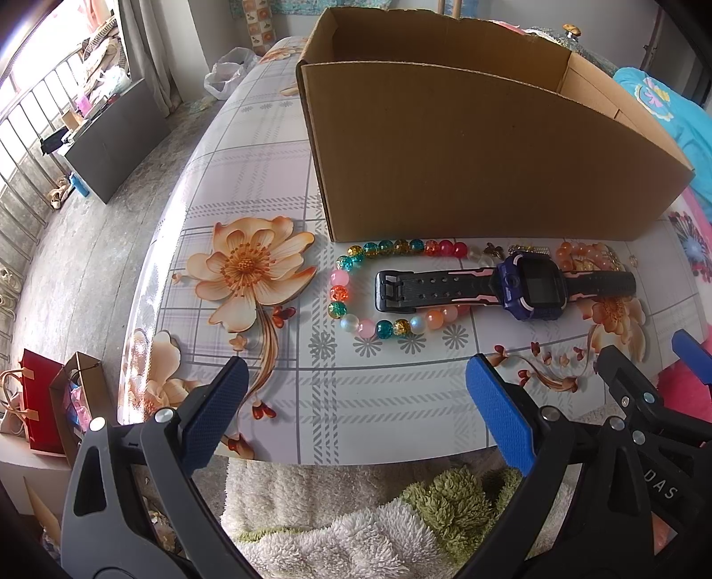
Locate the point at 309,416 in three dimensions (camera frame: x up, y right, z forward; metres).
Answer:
(-0.067, -0.025, 0.127)

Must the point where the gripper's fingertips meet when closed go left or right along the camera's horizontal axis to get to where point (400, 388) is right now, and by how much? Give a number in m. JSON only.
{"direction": "right", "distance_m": 0.022}

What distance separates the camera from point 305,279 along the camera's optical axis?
0.527 ft

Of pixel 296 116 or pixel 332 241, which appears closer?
pixel 332 241

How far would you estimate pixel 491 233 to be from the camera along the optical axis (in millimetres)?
164

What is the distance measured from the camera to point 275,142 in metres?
0.221

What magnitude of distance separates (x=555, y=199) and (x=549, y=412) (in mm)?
126

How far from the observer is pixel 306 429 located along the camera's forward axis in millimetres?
124

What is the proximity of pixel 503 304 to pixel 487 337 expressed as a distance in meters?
0.021

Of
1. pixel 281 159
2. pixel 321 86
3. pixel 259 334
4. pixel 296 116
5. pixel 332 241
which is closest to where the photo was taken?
pixel 321 86

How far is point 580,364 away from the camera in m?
0.129

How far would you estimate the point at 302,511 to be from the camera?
4.60 inches

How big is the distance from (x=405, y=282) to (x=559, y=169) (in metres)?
0.108

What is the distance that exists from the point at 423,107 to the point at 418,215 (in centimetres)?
6.8

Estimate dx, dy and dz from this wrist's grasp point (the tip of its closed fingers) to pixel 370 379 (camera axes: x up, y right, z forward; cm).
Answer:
(-1.4, 0.7, 0.5)

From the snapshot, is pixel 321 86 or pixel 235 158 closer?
pixel 321 86

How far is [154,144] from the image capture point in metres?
1.032

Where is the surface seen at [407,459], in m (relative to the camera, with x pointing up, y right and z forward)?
(-0.089, 0.025, 0.116)

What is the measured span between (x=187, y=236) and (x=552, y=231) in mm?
269

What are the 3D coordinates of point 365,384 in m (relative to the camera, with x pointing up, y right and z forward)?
(-0.052, 0.004, 0.134)

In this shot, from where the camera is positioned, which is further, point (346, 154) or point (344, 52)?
point (344, 52)

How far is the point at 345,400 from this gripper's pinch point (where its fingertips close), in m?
0.025

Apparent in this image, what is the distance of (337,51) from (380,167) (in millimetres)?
229

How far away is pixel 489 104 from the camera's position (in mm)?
78

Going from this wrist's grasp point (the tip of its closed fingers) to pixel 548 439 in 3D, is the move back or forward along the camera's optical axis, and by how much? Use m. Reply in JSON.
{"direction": "back", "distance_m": 0.078}

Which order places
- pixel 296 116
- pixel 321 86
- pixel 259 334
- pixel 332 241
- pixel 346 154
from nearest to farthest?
1. pixel 321 86
2. pixel 346 154
3. pixel 259 334
4. pixel 332 241
5. pixel 296 116

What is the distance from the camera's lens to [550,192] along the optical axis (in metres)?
0.121
